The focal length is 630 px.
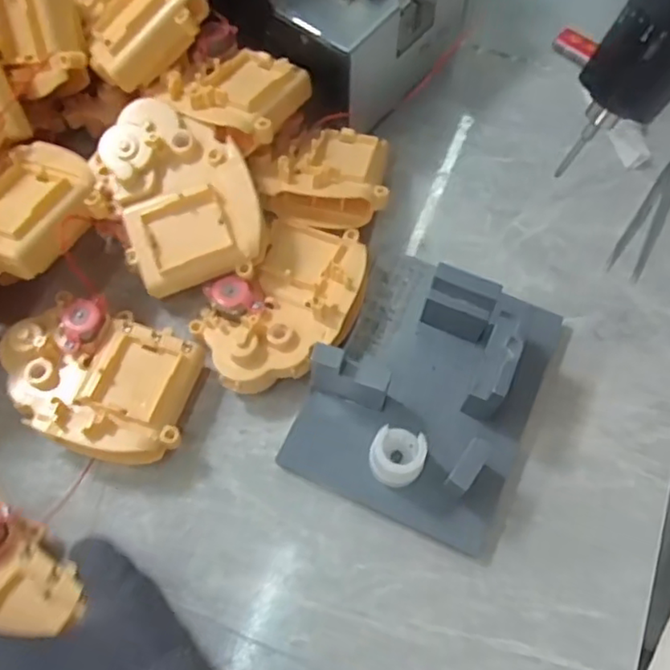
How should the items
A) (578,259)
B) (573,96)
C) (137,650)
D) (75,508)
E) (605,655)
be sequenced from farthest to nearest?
(573,96)
(578,259)
(75,508)
(605,655)
(137,650)

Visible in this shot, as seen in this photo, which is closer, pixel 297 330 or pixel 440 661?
pixel 440 661

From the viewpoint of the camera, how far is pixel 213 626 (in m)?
0.29

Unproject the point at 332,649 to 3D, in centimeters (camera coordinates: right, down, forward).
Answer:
(-0.1, 14.5, 29.1)

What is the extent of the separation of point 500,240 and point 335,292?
11.4cm

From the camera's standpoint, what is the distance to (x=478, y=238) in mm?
379

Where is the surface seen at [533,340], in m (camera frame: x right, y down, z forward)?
(0.106, 0.003, 0.338)

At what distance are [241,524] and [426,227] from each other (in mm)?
201

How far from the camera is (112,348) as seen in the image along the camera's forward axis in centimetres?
31.7

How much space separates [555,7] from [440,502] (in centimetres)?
37.6

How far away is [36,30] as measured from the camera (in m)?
0.34

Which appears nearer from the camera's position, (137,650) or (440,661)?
(137,650)

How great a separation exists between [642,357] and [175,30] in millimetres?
306

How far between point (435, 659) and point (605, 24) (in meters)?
0.43

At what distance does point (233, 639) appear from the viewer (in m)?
0.29

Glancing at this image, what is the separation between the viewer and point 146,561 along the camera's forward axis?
306 millimetres

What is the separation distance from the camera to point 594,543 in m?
0.30

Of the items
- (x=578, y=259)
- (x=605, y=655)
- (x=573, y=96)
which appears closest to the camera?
(x=605, y=655)

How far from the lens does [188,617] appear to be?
11.56 inches

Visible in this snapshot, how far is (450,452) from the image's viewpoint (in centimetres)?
31.4

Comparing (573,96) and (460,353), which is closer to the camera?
(460,353)

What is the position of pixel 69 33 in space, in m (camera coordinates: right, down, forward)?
(-0.146, -0.166, 0.347)
